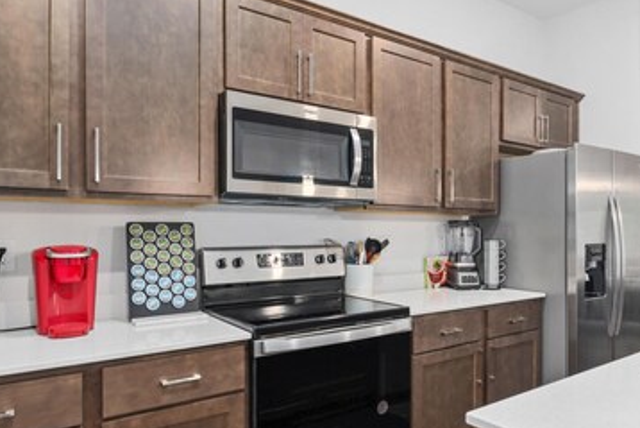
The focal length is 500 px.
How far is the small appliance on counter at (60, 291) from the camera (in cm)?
177.6
